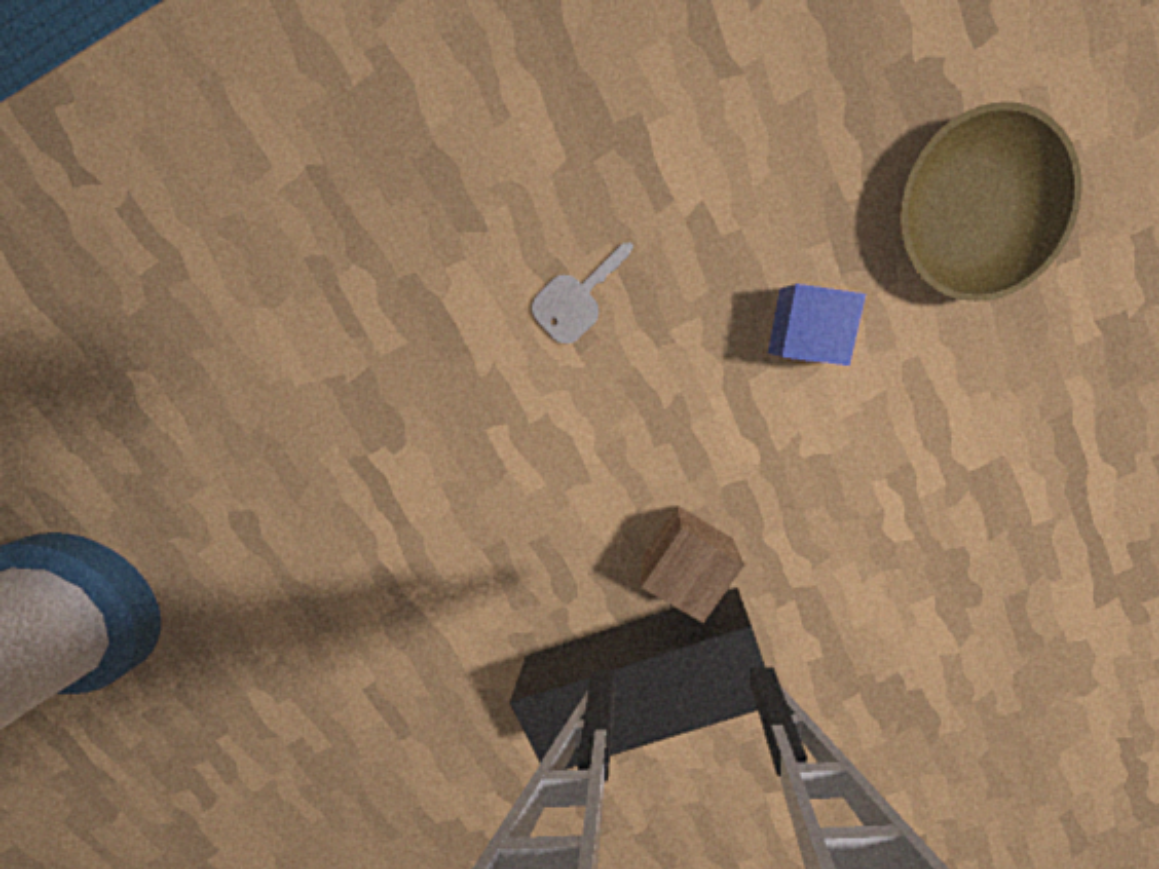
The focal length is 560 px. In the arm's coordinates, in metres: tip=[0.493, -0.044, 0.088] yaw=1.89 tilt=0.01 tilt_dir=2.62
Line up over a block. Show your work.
Block: pixel (689, 563)
Where the gripper would land: (668, 559)
Error right in the image ≈ 0.010 m
Error up in the image ≈ -0.003 m
Image right, in the arm's axes = (cos(yaw), sin(yaw)) = (cos(1.89), sin(1.89)) = (-0.314, 0.949)
Image up, in the arm's axes = (-sin(yaw), cos(yaw)) = (-0.949, -0.314)
Move = error right × image right + error up × image up = 0.010 × (-0.314, 0.949) + (-0.003) × (-0.949, -0.314) = (0.000, 0.010) m
Target = tip + move = (0.493, -0.044) + (0.000, 0.010) = (0.493, -0.034) m
Distance to move = √(0.000² + 0.010²) = 0.010 m
Lined up to begin with (within 0.02 m)? 0.010 < 0.02, so yes
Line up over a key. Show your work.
Key: pixel (574, 300)
Where the gripper would land: (668, 559)
Error right in the image ≈ -0.043 m
Error up in the image ≈ 0.123 m
Image right, in the arm's axes = (cos(yaw), sin(yaw)) = (cos(1.89), sin(1.89)) = (-0.314, 0.949)
Image up, in the arm's axes = (-sin(yaw), cos(yaw)) = (-0.949, -0.314)
Move = error right × image right + error up × image up = -0.043 × (-0.314, 0.949) + 0.123 × (-0.949, -0.314) = (-0.103, -0.079) m
Target = tip + move = (0.493, -0.044) + (-0.103, -0.079) = (0.390, -0.123) m
Distance to move = √((-0.103)² + (-0.079)²) = 0.130 m
Lined up to begin with (within 0.02 m)? 0.130 ≥ 0.02, so no
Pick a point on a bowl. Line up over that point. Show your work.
Bowl: pixel (991, 202)
Where the gripper would land: (668, 559)
Error right in the image ≈ 0.157 m
Error up in the image ≈ 0.163 m
Image right, in the arm's axes = (cos(yaw), sin(yaw)) = (cos(1.89), sin(1.89)) = (-0.314, 0.949)
Image up, in the arm's axes = (-sin(yaw), cos(yaw)) = (-0.949, -0.314)
Move = error right × image right + error up × image up = 0.157 × (-0.314, 0.949) + 0.163 × (-0.949, -0.314) = (-0.204, 0.098) m
Target = tip + move = (0.493, -0.044) + (-0.204, 0.098) = (0.289, 0.054) m
Distance to move = √((-0.204)² + 0.098²) = 0.226 m
Lined up to begin with (within 0.02 m)? 0.226 ≥ 0.02, so no
